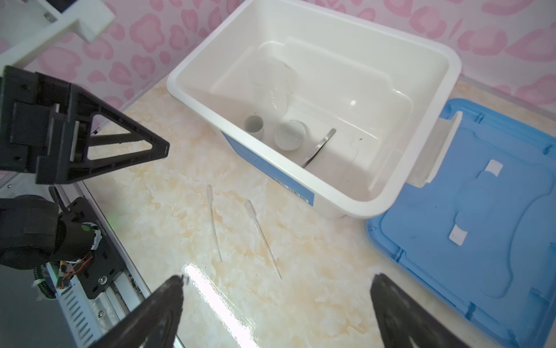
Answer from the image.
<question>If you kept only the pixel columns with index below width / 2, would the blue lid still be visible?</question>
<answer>no</answer>
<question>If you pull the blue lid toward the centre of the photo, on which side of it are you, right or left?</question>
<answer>left</answer>
